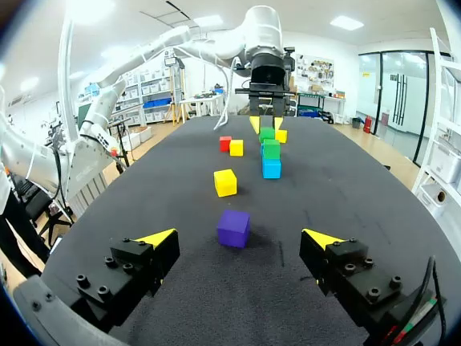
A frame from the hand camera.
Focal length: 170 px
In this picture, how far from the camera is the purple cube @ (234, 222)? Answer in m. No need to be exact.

0.17 m

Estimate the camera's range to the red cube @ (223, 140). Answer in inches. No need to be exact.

16 in

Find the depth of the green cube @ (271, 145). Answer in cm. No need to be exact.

30 cm

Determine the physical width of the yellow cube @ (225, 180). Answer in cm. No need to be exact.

3 cm

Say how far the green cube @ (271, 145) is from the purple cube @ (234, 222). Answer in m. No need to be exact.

0.17 m

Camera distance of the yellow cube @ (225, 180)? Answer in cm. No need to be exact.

25 cm

